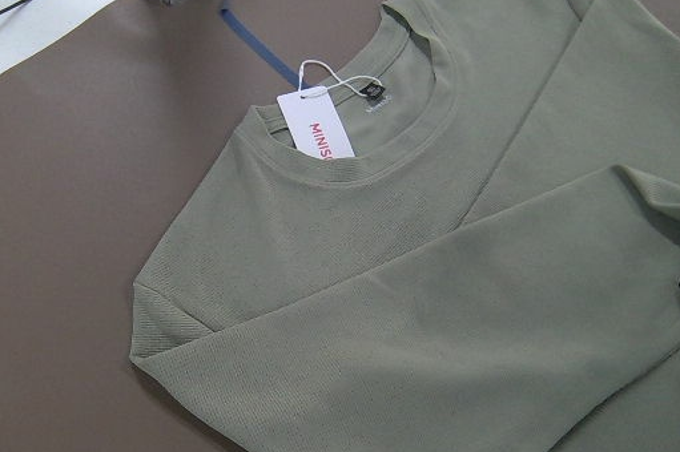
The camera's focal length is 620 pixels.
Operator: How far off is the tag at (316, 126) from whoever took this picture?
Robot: 471 mm
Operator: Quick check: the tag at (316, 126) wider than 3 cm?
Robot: yes
